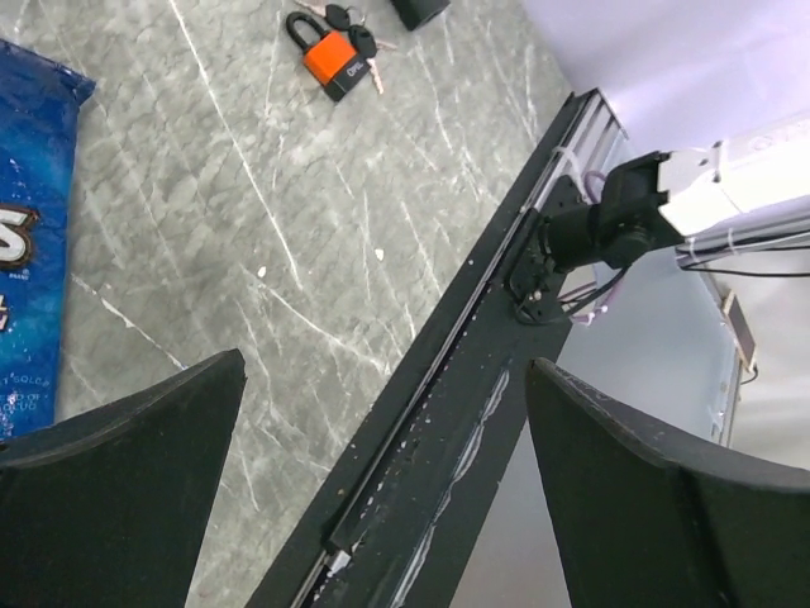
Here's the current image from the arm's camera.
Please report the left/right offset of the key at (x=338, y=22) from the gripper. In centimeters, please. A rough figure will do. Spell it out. Five centimetres left.
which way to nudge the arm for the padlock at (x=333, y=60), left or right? Left.
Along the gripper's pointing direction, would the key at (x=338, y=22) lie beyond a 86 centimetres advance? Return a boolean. False
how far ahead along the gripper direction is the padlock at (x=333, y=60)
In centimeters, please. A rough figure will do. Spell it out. Thirty-two centimetres.
